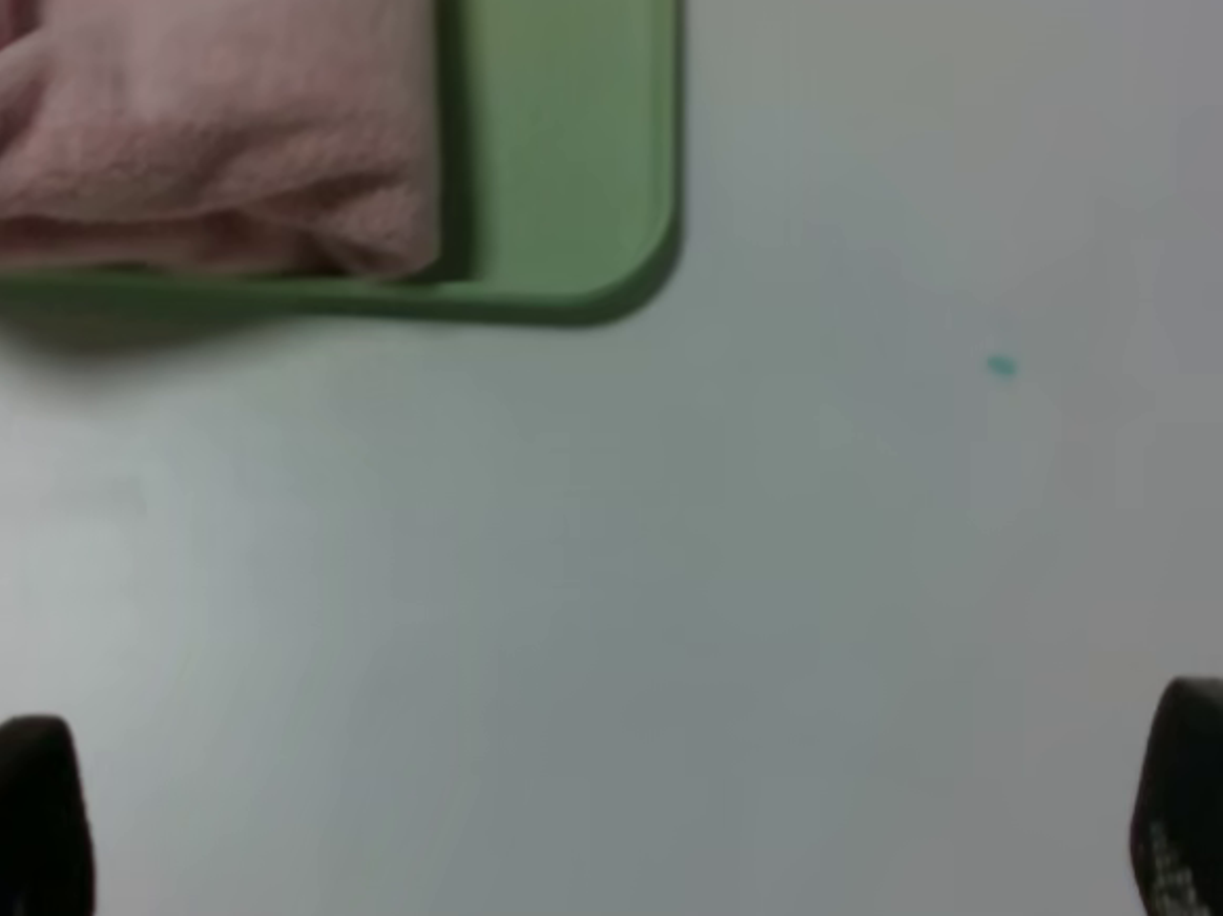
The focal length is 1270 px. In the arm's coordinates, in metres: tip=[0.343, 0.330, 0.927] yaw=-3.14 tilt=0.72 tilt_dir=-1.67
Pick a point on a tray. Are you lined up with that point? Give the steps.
Tray: at (564, 179)
Where the gripper would land if it went straight down: (502, 862)
Gap right in the image ≈ 0.017 m
Gap up in the image ≈ 0.196 m
Image right, in the arm's axes = (cos(yaw), sin(yaw)) = (cos(-3.14), sin(-3.14)) = (-1.000, -0.002)
Image up, in the arm's axes = (-sin(yaw), cos(yaw)) = (0.002, -1.000)
Move = gap right * image right + gap up * image up = 0.017 * (-1.000, -0.002) + 0.196 * (0.002, -1.000) = (-0.017, -0.196) m
Target = tip + move = (0.343, 0.330) + (-0.017, -0.196) = (0.326, 0.134) m
Length of the move = sqrt((-0.017)^2 + (-0.196)^2) = 0.197 m
Lined up (within 0.02 m)? 0.197 >= 0.02, so no
